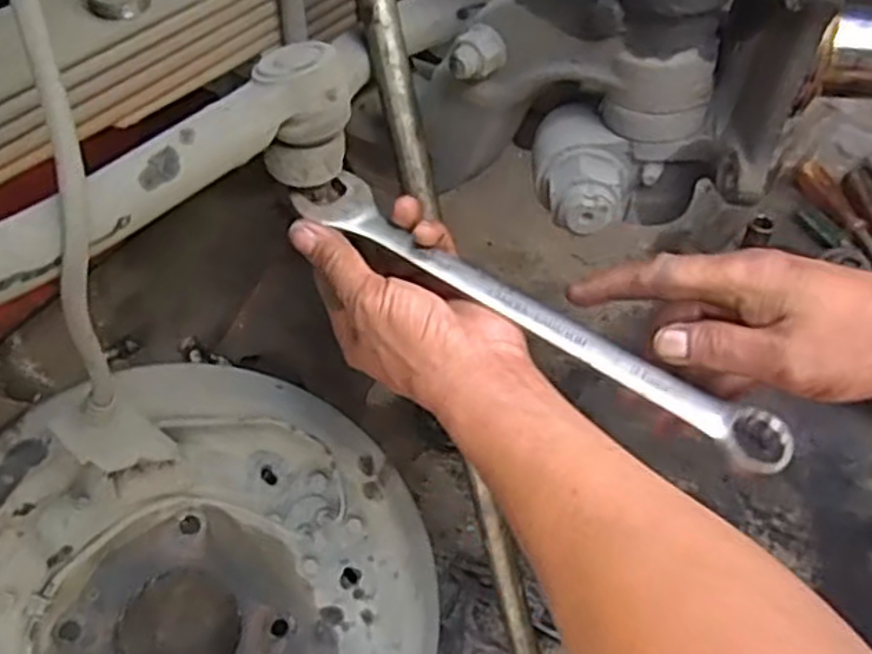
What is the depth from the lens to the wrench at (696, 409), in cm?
42.7
